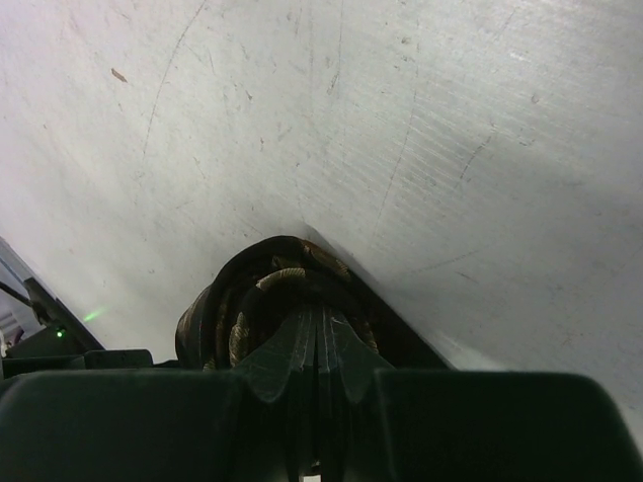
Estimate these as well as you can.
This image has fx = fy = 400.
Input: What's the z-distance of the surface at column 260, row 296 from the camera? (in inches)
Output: 5.3
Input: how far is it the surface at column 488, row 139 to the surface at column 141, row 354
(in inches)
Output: 7.4
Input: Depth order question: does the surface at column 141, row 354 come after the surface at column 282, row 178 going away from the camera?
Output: Yes
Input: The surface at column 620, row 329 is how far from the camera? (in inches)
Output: 4.2
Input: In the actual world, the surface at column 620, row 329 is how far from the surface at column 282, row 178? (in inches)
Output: 4.7
